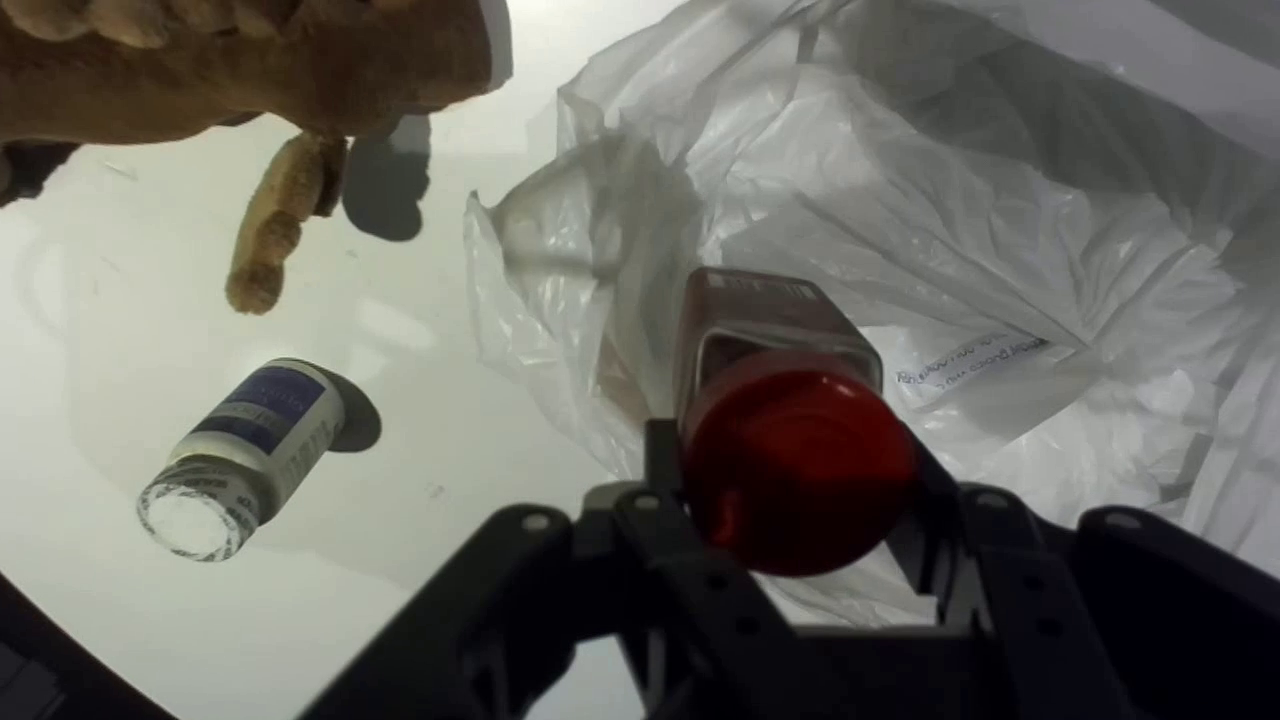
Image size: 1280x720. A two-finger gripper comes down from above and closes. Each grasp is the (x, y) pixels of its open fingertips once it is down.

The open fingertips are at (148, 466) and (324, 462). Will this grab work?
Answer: Yes

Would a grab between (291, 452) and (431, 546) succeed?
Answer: No

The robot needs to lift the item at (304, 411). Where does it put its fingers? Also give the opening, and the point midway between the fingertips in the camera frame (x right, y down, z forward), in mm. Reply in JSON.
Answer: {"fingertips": [[162, 417], [309, 517]], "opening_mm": 68, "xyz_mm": [-163, 42, 296]}

